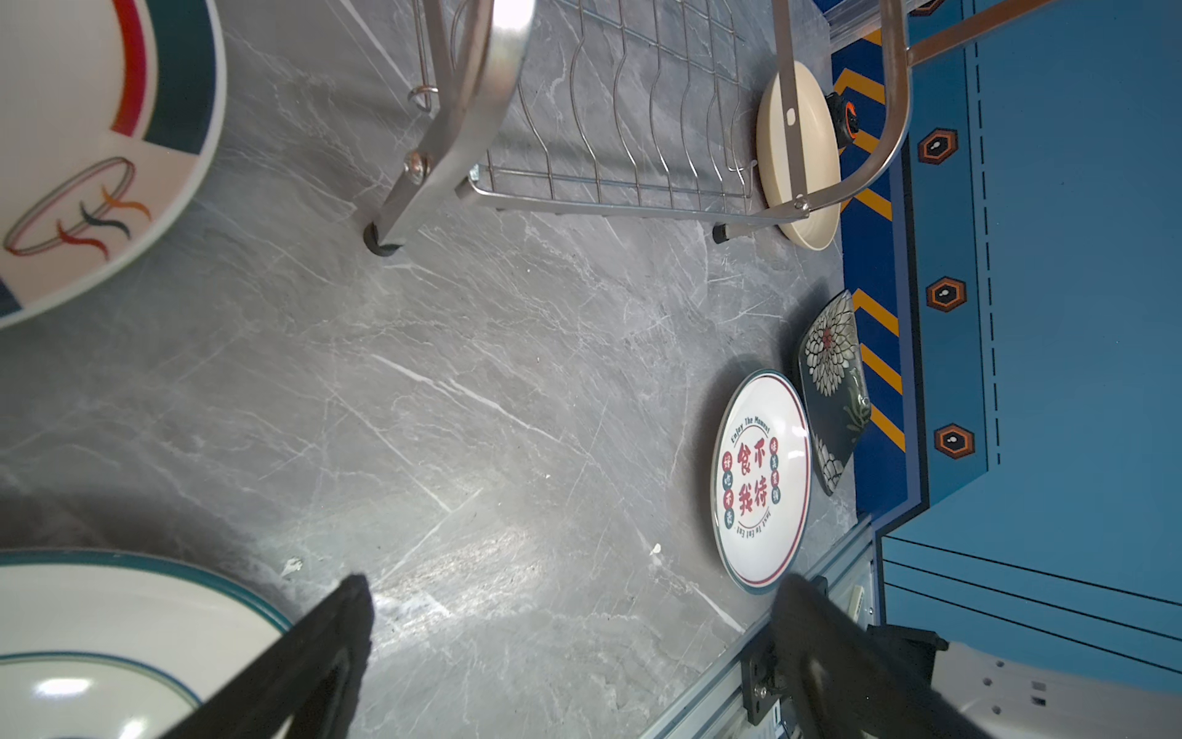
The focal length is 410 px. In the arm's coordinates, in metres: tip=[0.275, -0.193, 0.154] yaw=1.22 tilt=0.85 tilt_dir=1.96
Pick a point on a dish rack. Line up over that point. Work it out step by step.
Dish rack: at (580, 152)
Spot straight below the gripper: (383, 490)
Offset right in the picture ≈ 0.122 m
Offset up in the picture ≈ 0.202 m
Picture right, in the arm's axes = (cos(yaw), sin(yaw)) = (cos(1.22), sin(1.22)) = (0.344, 0.939)
Picture up, in the arm's axes = (-sin(yaw), cos(yaw)) = (-0.939, 0.344)
Move = offset right · picture right + offset up · picture up = 0.122 · (0.344, 0.939) + 0.202 · (-0.939, 0.344) = (-0.148, 0.184) m
Goal = tip + move = (0.275, -0.193) + (-0.148, 0.184) = (0.127, -0.009) m
Distance to move = √((-0.148)² + 0.184²) = 0.236 m
Lined up before the move (within 0.02 m)? 0.236 ≥ 0.02, so no
